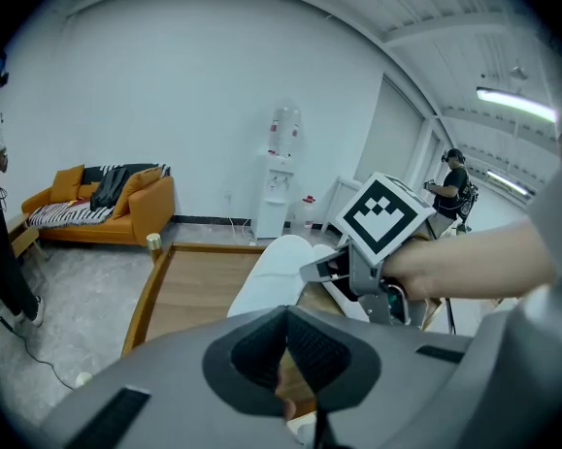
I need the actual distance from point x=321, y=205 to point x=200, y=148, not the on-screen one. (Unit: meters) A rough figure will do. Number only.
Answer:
1.55
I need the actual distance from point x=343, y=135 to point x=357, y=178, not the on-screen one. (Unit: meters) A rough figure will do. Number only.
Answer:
0.66
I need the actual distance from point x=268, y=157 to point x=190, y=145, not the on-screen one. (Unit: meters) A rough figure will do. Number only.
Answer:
0.77
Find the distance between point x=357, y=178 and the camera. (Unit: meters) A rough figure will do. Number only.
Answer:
1.91
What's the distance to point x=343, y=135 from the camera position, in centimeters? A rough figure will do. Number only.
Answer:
152
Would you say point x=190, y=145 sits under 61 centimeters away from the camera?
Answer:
No
